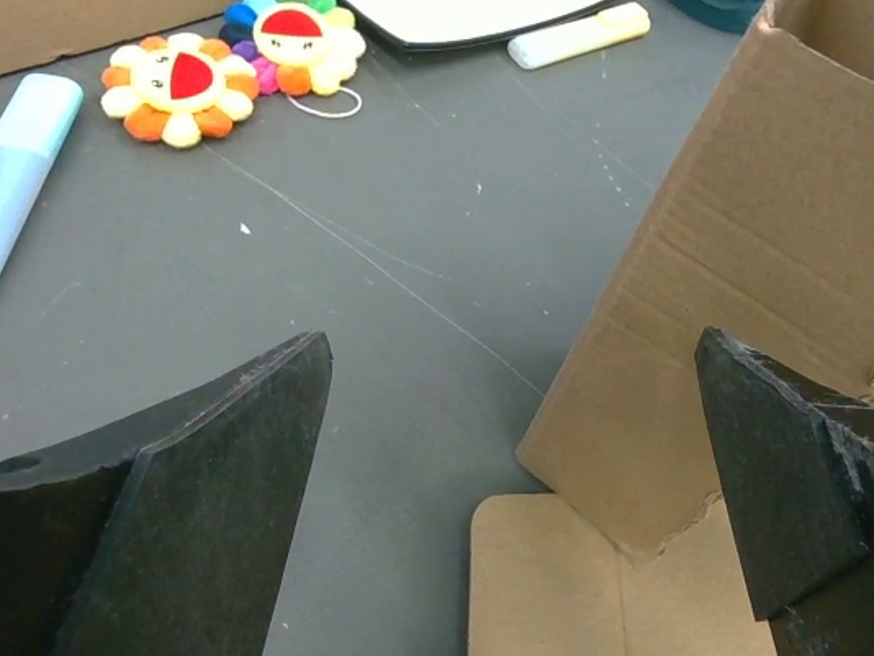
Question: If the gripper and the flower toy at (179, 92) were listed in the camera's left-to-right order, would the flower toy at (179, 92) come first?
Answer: yes

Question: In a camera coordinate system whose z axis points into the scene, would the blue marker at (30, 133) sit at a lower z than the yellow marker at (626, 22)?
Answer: yes

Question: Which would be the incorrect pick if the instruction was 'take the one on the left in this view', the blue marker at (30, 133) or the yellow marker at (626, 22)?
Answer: the yellow marker

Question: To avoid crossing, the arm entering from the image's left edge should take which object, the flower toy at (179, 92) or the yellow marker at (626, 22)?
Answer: the flower toy

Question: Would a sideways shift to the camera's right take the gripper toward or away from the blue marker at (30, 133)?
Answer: away from

